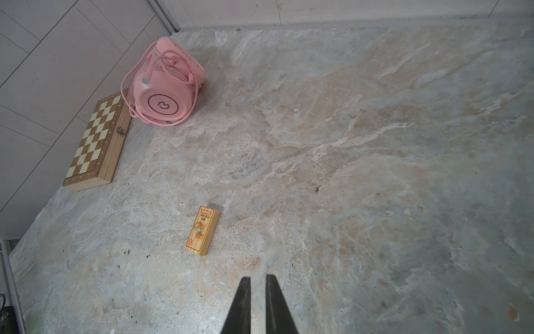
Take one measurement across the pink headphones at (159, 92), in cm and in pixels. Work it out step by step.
Real size ≈ 15.4 cm
Opposite edges: (139, 117), (190, 55)
Size in the image = sqrt((190 - 139)^2 + (117 - 55)^2) = 80 px
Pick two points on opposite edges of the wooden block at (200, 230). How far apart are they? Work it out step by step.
Real size ≈ 3.0 cm
Opposite edges: (192, 227), (212, 234)
Size in the image = sqrt((212 - 192)^2 + (234 - 227)^2) = 21 px
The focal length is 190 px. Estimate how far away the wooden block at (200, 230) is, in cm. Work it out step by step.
Depth = focal length * real size / size in the image = 190 * 3.0 / 21 = 27.1 cm
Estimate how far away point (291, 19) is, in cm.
39.9
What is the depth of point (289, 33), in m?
0.372
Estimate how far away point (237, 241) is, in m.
0.253
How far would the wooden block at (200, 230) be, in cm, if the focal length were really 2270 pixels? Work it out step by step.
Depth = focal length * real size / size in the image = 2270 * 3.0 / 21 = 324.3 cm
